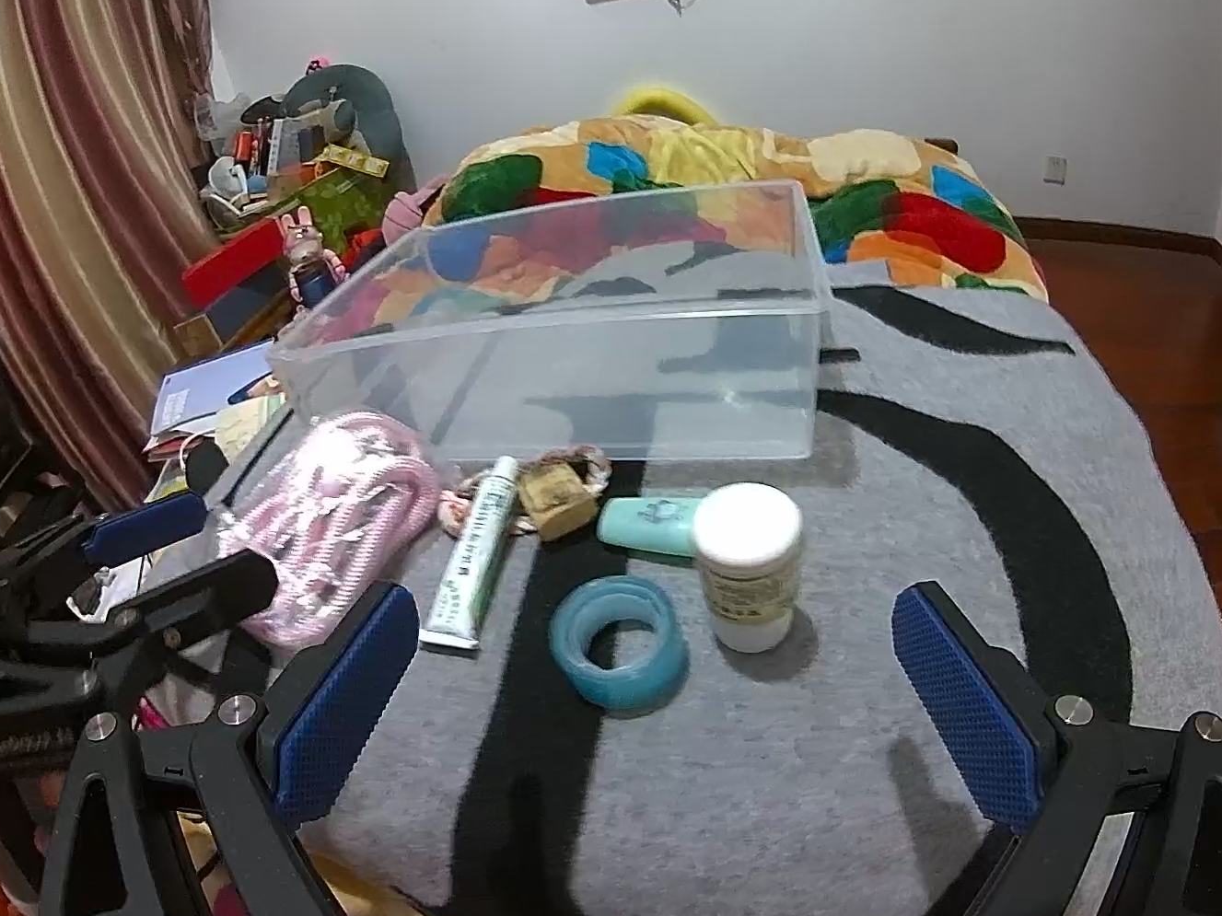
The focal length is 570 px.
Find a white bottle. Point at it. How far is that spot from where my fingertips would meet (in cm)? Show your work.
Where the fingertips would meet: at (654, 587), depth ≈ 12.9 cm
White bottle: at (747, 527), depth ≈ 14.2 cm
Forward = object depth - fingertip depth = 14.2 - 12.9 = 1.3 cm
Right of the fingertips ≈ 2.4 cm
Down from the fingertips ≈ -1.2 cm
Total distance = √(forward² + right² + down²) = √(1.3² + 2.4² + (-1.2)²) = 3.0 cm
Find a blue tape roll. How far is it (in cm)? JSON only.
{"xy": [619, 597], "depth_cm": 17.2}
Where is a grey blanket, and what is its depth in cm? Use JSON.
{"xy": [788, 826], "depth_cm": 11.8}
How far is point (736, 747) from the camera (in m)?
0.140
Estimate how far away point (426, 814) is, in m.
0.132
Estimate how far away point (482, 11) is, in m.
1.351
